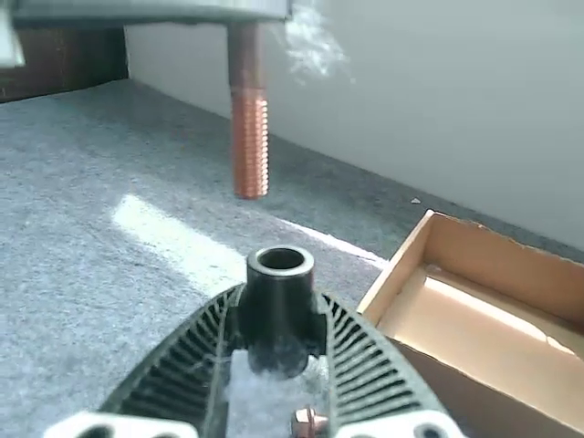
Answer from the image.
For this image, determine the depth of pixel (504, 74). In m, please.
0.398 metres.
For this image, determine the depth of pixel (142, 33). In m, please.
0.663 metres.
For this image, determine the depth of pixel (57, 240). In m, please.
0.337 metres.
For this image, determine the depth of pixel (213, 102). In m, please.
0.634 metres.
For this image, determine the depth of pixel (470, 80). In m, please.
0.417 metres.
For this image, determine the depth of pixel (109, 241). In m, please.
0.344 metres.
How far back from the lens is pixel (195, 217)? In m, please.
0.388 metres.
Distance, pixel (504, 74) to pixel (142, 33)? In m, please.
0.546 metres.
